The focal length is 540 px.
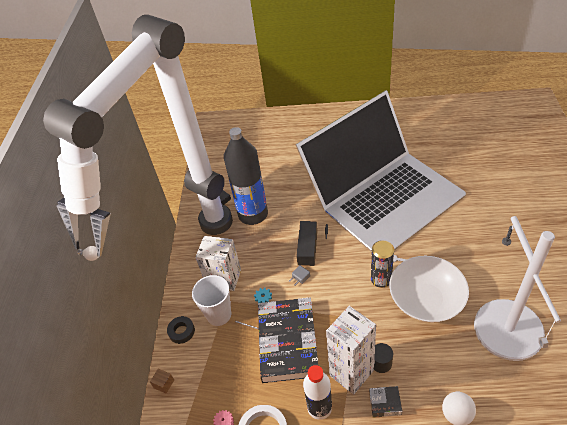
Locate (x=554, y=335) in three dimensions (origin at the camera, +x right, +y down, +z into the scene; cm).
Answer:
(62.4, 28.3, 124.0)

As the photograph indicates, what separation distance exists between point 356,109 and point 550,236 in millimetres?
706

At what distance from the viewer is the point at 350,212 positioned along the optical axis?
1527mm

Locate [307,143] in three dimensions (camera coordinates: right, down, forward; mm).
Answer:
(66, -189, 1480)

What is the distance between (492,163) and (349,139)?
0.45m

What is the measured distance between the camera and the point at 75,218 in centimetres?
115.0

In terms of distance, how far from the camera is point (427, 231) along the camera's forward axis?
1471 mm

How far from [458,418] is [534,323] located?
0.32 metres

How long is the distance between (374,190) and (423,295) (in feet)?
1.20

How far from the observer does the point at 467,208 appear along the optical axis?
1509mm

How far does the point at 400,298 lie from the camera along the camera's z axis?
4.350ft

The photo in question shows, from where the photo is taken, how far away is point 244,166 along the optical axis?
4.517ft

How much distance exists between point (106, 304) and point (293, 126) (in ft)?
2.65

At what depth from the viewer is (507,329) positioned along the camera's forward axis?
1.24 m

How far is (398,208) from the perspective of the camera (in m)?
1.52

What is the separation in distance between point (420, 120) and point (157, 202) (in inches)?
41.52

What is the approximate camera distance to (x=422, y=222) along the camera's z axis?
58.18 inches

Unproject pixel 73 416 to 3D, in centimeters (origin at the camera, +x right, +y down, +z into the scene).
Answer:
(-52.4, 50.9, 138.6)
